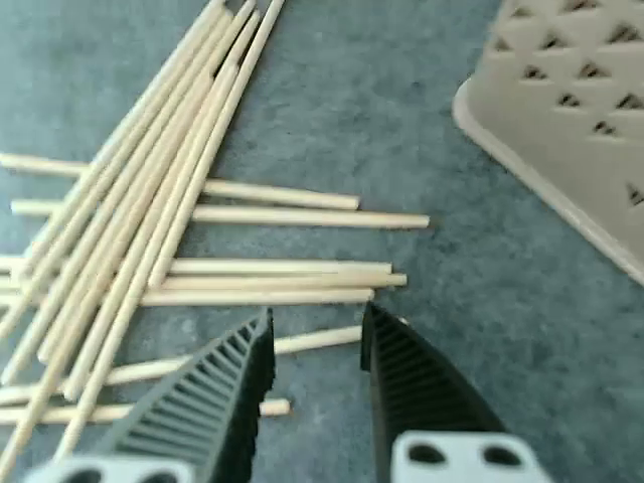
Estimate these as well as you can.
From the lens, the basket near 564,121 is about 0.163 metres away.
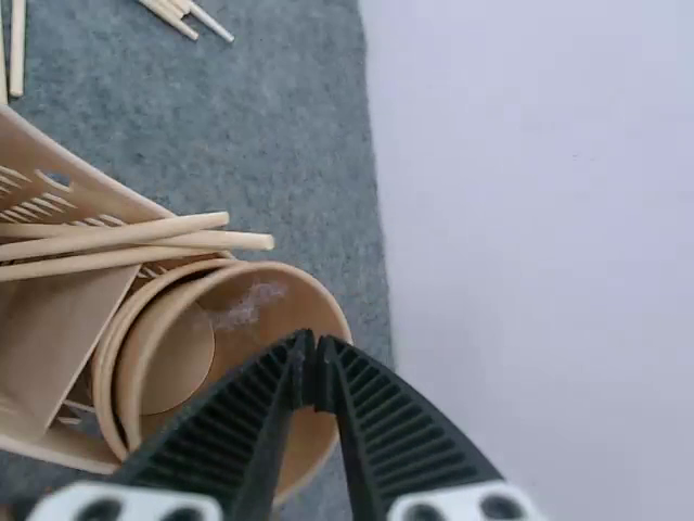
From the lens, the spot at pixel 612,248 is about 0.342 metres away.
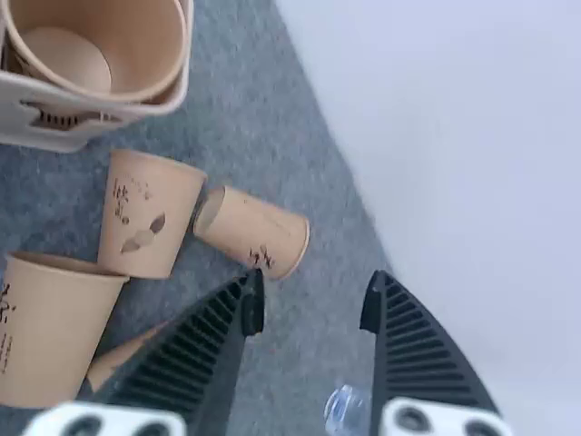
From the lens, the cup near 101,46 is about 0.250 metres away.
